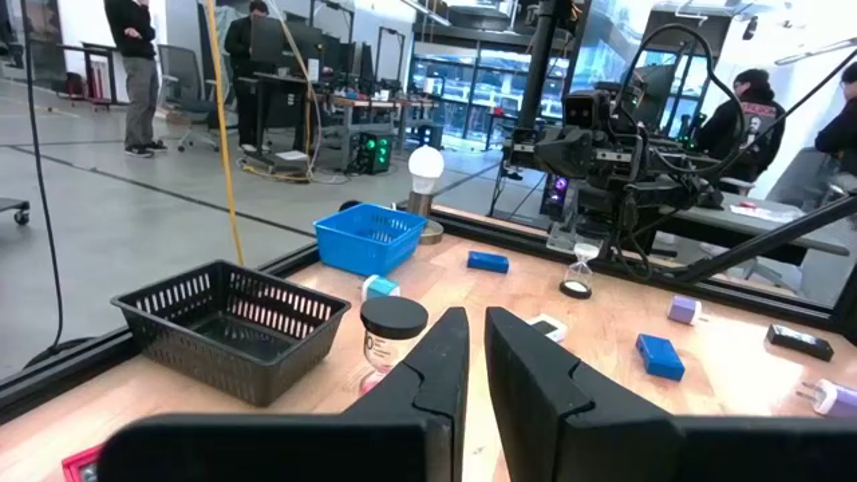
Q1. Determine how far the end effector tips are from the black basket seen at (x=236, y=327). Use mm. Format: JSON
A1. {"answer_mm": 365}

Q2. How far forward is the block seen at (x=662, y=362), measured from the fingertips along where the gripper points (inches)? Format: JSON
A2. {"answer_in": 11.0}

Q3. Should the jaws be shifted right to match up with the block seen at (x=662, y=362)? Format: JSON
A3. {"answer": true}

